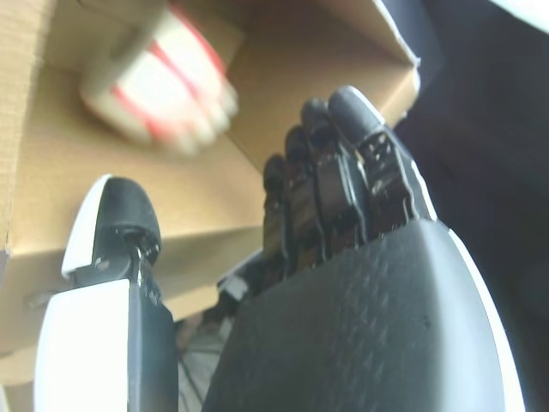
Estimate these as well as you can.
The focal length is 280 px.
> From the camera, how far is the spot at (384, 93)? I need it in inches. Answer in JSON.
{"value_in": 7.5}
